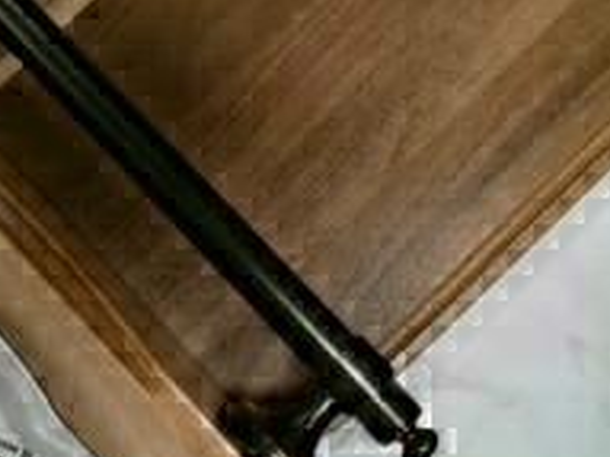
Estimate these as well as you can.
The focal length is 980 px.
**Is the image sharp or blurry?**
It is rather blurry, with blocky compression marks visible along the edges.

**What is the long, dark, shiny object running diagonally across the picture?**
It looks like a black bar handle with a rounded knob at its end.

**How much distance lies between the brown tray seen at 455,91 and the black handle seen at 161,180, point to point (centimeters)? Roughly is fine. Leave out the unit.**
15

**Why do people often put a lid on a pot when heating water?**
A lid traps heat and steam, so the water boils sooner.

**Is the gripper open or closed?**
I can't tell, because no gripper fingers are clearly visible in the photo.

